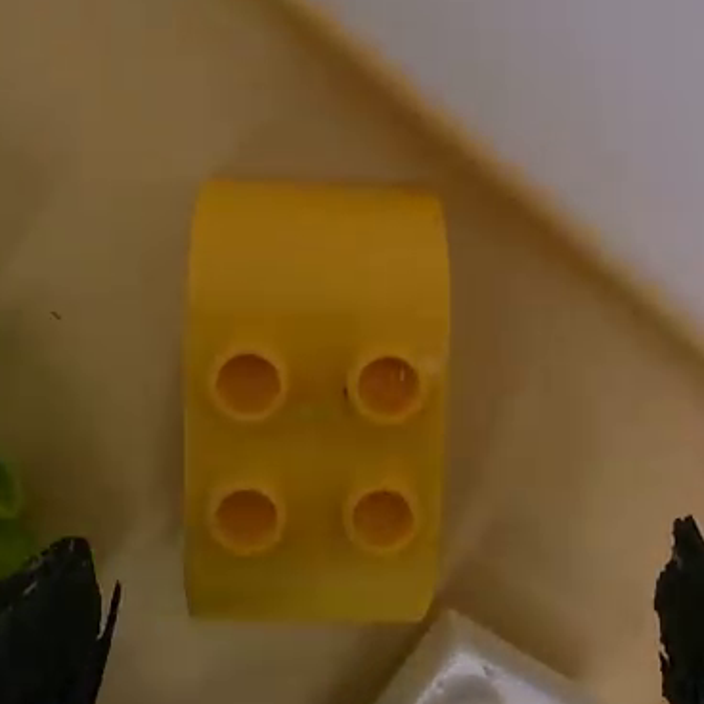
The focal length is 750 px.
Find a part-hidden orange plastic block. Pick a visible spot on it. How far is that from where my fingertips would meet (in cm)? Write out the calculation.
Where the fingertips would meet: at (376, 582), depth ~ 9.5 cm
Part-hidden orange plastic block: at (320, 284), depth ~ 8.9 cm
Forward = object depth - fingertip depth = 8.9 - 9.5 = -0.6 cm
Right of the fingertips ~ -0.7 cm
Down from the fingertips ~ -3.8 cm
Total distance = sqrt(forward**2 + right**2 + down**2) = sqrt((-0.6)**2 + (-0.7)**2 + (-3.8)**2) = 3.9 cm
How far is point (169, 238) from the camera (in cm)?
10.6
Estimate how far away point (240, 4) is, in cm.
10.1
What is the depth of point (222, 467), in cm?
8.8
